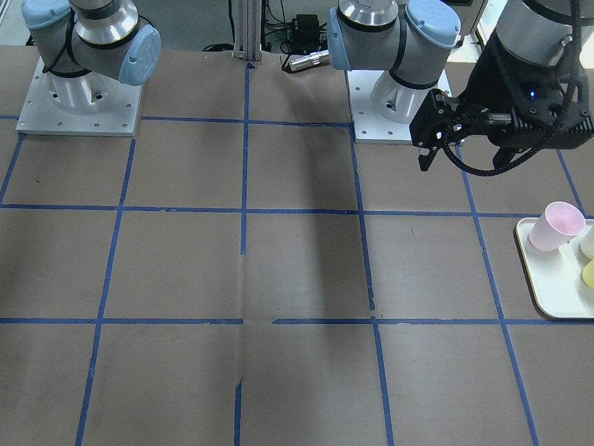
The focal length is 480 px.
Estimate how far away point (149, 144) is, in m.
1.043
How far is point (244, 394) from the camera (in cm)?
78.9
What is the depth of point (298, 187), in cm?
100.5
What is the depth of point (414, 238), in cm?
95.5
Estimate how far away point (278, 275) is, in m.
0.900
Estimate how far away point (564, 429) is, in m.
0.788
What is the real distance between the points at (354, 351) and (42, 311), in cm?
55.6
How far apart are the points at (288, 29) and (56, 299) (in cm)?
182.6
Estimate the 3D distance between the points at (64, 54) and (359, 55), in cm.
57.6
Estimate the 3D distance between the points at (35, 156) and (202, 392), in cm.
63.0
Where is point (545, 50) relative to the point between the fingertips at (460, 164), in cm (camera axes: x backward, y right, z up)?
17.8, 0.2, 6.2
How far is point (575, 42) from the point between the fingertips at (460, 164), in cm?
20.3
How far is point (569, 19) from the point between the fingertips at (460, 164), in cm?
21.6
